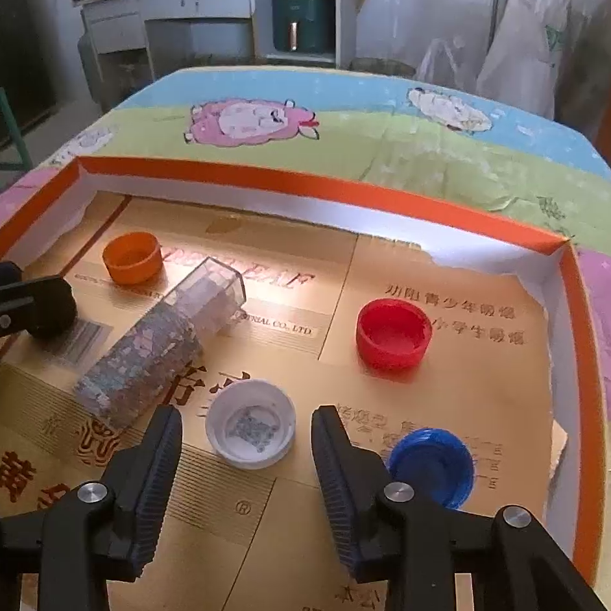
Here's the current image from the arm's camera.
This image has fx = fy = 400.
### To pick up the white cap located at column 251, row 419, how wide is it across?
0.031 metres.

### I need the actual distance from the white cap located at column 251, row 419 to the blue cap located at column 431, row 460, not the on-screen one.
0.065 metres.

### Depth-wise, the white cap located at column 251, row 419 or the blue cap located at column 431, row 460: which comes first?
The blue cap.

